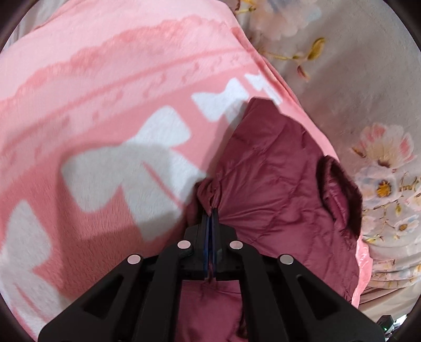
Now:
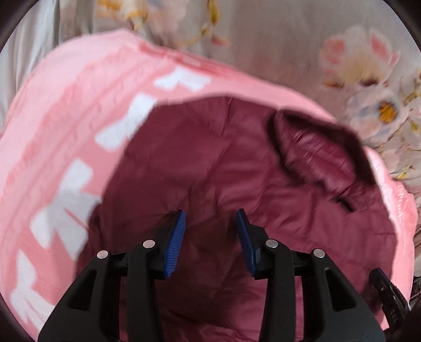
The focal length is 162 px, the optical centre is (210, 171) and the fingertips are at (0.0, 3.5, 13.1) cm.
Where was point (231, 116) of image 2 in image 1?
[304, 144]
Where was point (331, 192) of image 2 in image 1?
[335, 228]
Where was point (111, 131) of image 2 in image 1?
[208, 98]
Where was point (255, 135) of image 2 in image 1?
[311, 167]
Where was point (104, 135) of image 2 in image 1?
[201, 98]
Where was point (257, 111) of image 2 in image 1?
[316, 149]
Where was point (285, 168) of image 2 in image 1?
[322, 200]
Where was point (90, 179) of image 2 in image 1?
[186, 141]
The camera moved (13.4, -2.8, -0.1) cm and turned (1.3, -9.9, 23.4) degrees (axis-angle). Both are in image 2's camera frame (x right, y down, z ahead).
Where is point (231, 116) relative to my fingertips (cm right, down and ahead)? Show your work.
In image 1: (304, 144)
Lens distortion: too large to triangulate
Depth by eye ≈ 20.9 cm
Right of the camera ≈ 2.8 cm
Down from the camera ≈ -7.4 cm
From the fingertips = (right, down, depth) − fingertips = (2.8, -7.4, 20.9) − (0.0, 3.5, 13.1) = (2.8, -10.9, 7.8) cm
Between the fingers? no
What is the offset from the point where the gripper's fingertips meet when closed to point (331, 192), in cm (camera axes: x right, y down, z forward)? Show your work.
In image 1: (335, 228)
Lens distortion: too large to triangulate
Depth by eye ≈ 18.7 cm
Right of the camera ≈ 17.7 cm
Down from the camera ≈ 3.1 cm
From the fingertips = (right, down, depth) − fingertips = (17.7, 3.1, 18.7) − (0.0, 3.5, 13.1) = (17.7, -0.4, 5.6) cm
Between the fingers? no
